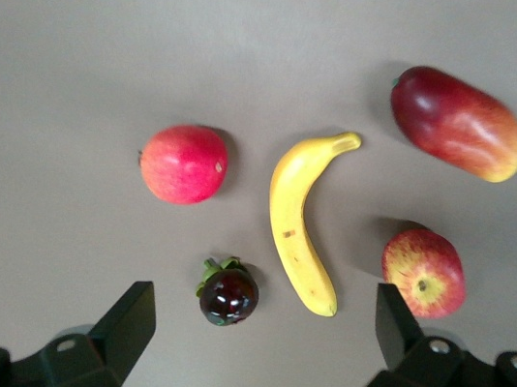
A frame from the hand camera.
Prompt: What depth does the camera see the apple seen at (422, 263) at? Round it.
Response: 31 cm

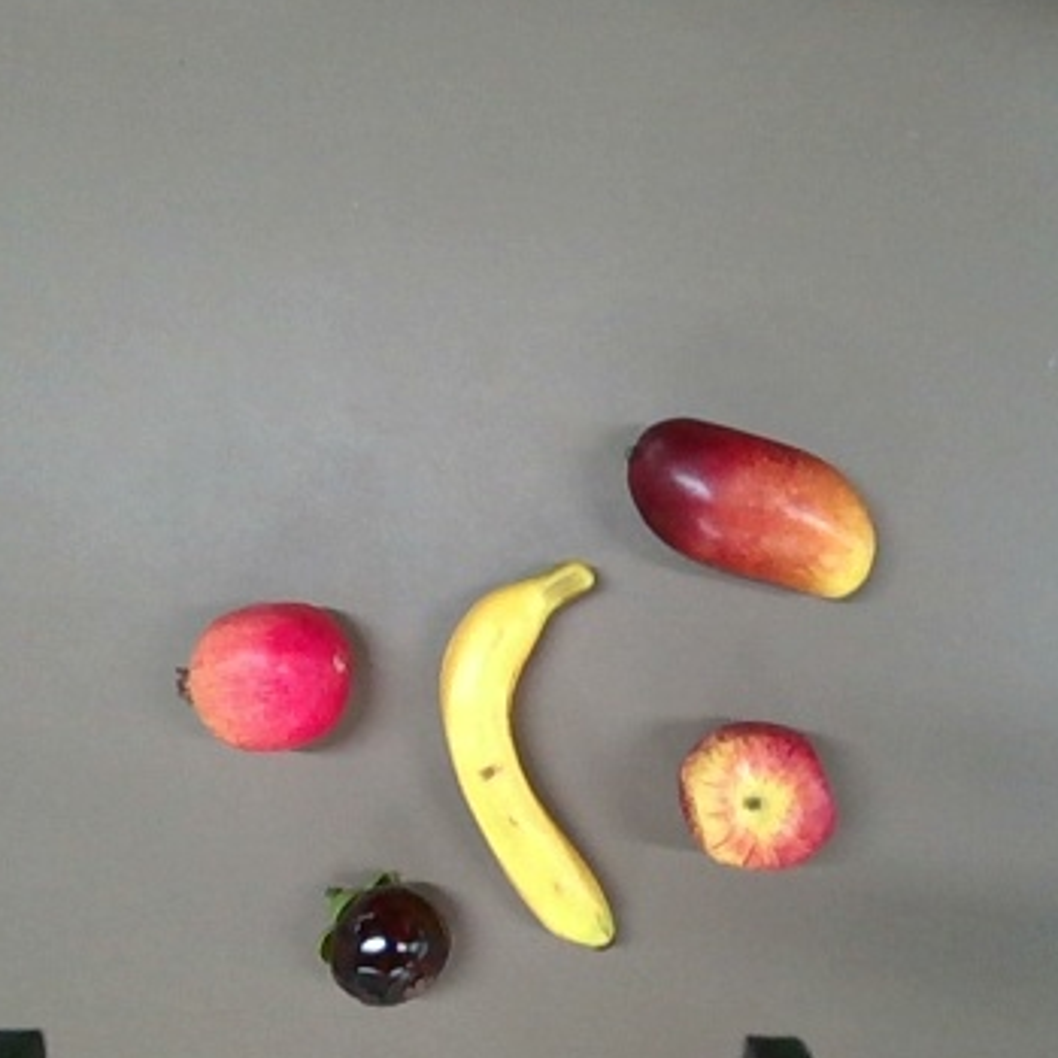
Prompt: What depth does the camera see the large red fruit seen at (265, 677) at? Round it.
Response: 55 cm

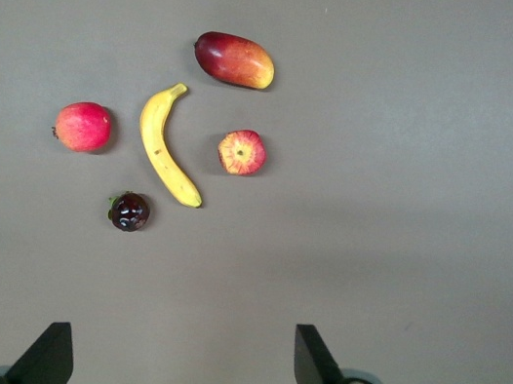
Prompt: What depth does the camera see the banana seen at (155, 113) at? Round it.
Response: 56 cm

